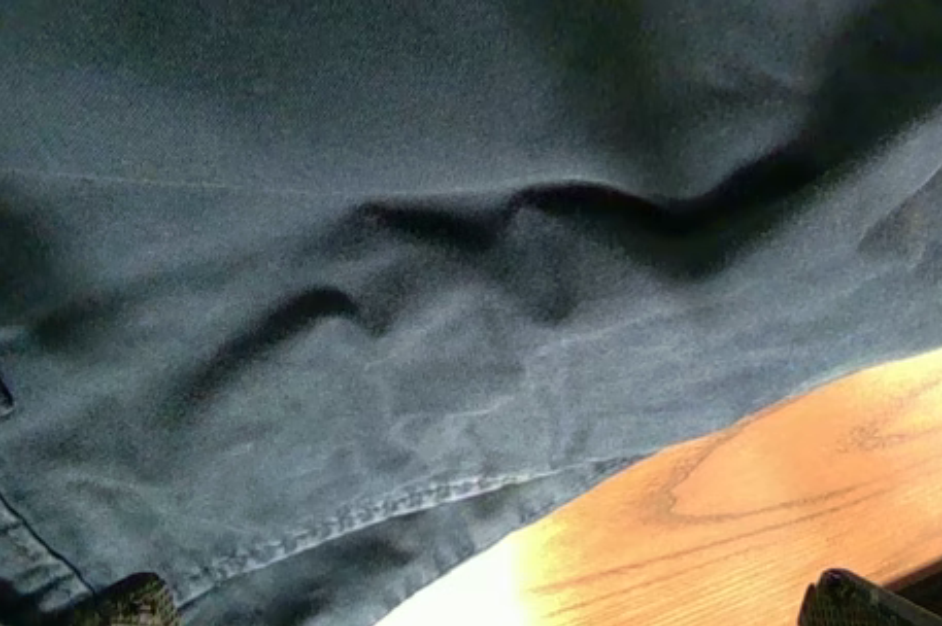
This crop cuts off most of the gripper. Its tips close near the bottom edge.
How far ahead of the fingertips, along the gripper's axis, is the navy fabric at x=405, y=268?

5.5 cm.

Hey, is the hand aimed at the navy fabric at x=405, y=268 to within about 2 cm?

No.

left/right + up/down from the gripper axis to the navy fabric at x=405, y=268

Left 1.6 cm and up 3.3 cm.

